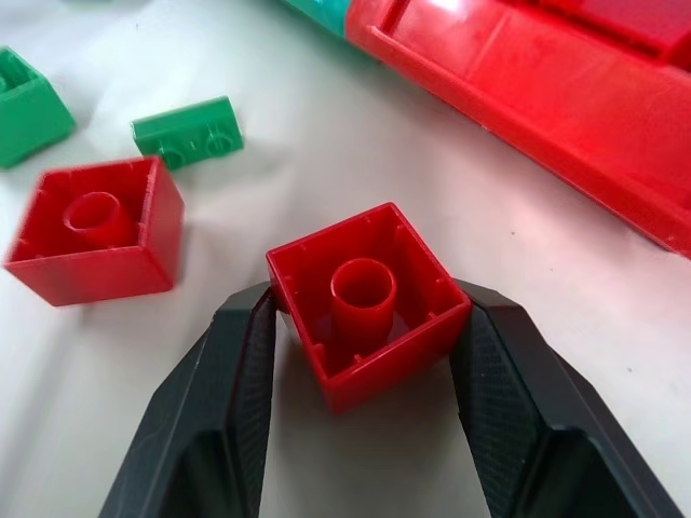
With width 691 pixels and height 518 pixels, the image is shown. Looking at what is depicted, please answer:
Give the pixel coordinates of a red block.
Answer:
[367,302]

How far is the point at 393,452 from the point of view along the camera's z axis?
3.51 inches

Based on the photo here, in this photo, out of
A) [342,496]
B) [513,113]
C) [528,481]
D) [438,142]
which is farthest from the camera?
[438,142]

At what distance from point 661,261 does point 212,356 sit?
120mm

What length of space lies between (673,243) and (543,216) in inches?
1.30

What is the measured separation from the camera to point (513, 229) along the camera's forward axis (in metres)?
0.125

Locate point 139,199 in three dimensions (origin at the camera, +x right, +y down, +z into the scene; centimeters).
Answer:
(-5.7, -1.7, 12.0)

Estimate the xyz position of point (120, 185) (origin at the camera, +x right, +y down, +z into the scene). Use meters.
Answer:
(-0.060, -0.020, 0.116)

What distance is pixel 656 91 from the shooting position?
95mm

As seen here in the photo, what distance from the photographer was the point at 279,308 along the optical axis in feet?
0.298

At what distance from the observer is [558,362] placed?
0.064m

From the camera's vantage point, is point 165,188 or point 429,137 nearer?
point 165,188

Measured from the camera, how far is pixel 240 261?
0.410ft

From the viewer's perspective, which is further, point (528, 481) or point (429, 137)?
point (429, 137)

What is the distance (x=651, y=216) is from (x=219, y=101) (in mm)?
126

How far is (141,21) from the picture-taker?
205mm

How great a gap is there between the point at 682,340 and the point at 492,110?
75 millimetres

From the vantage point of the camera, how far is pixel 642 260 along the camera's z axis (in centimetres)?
11.7
